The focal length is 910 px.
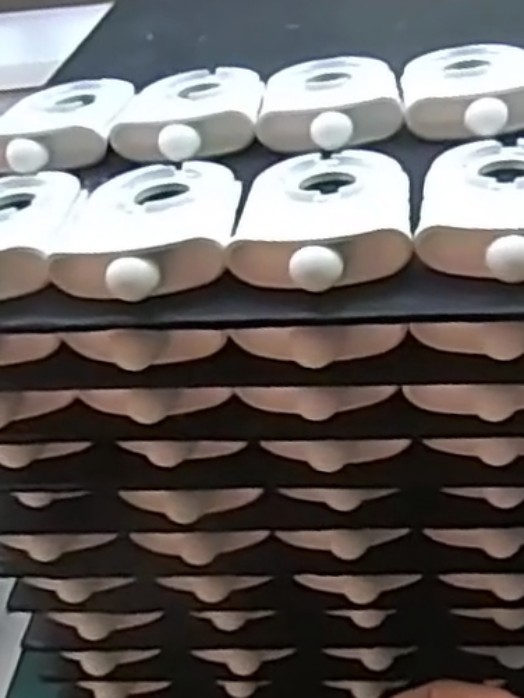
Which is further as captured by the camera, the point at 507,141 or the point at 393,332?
the point at 507,141

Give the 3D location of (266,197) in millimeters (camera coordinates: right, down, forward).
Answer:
(2, -53, 318)

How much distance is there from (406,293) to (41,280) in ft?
0.396

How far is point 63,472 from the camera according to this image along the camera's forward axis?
1.216 feet

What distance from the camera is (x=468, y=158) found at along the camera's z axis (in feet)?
1.058

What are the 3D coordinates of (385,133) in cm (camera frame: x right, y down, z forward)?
(4.8, -8.5, 35.0)

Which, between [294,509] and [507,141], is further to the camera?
[294,509]

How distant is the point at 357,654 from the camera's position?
0.418 metres

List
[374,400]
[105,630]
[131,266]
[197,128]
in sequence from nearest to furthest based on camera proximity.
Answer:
[131,266], [374,400], [197,128], [105,630]

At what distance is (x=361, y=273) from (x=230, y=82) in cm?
16.0

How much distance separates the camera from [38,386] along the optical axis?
1.088 ft

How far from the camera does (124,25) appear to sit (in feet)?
1.641

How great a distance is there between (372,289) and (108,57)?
256 mm

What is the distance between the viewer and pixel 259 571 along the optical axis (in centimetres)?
39.1

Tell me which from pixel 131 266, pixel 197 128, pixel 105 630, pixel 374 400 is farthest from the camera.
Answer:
pixel 105 630

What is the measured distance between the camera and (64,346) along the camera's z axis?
1.071 feet

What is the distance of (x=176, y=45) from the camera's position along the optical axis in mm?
473

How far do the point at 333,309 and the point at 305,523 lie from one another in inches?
4.60

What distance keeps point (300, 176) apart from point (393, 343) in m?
0.076

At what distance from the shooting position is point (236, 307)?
289 mm

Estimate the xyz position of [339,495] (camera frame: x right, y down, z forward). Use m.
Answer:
(0.030, 0.055, 0.353)

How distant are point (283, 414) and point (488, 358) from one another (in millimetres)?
75

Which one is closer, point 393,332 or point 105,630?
point 393,332
